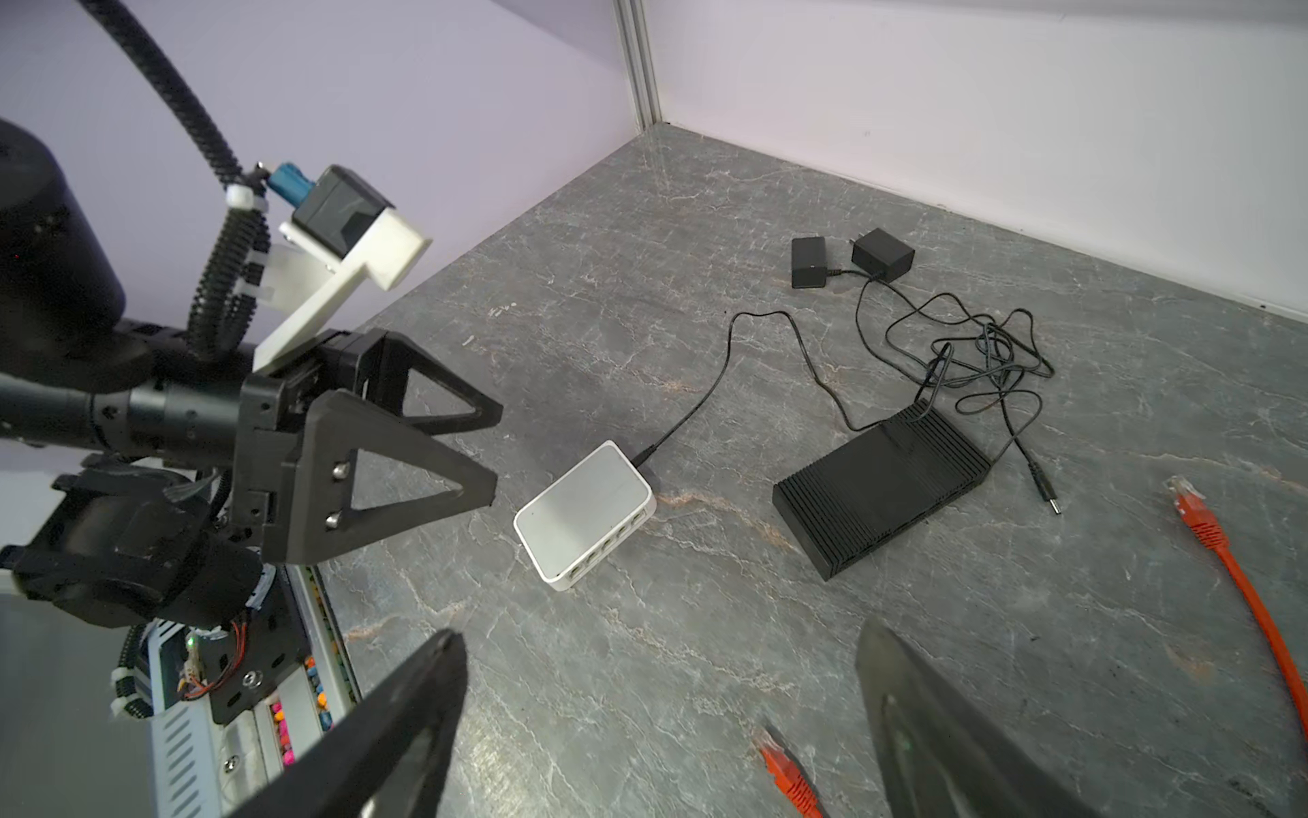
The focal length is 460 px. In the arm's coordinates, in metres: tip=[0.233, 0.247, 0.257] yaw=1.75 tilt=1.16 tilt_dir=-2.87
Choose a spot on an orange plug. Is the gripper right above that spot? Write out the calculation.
Orange plug: pixel (783, 768)
Spot straight below the gripper: (737, 743)
Error right in the image ≈ 0.026 m
Error up in the image ≈ -0.012 m
Image right, in the arm's axes = (cos(yaw), sin(yaw)) = (cos(1.75), sin(1.75)) = (-0.178, 0.984)
Image up, in the arm's axes = (-sin(yaw), cos(yaw)) = (-0.984, -0.178)
Move = error right × image right + error up × image up = 0.026 × (-0.178, 0.984) + (-0.012) × (-0.984, -0.178) = (0.007, 0.028) m
Target = tip + move = (0.233, 0.247) + (0.007, 0.028) = (0.240, 0.275) m
Distance to move = √(0.007² + 0.028²) = 0.029 m
Lined up (within 0.02 m)? 0.029 ≥ 0.02, so no
